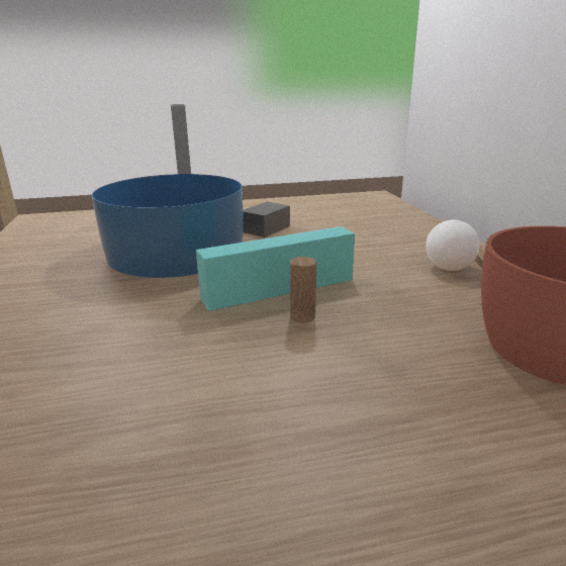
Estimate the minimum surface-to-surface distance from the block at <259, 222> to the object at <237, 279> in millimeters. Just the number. 176
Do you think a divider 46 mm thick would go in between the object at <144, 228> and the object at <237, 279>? yes
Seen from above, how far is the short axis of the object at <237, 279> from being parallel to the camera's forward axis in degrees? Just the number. 25
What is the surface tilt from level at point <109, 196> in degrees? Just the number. 90
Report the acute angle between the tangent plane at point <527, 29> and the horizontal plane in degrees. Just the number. 90
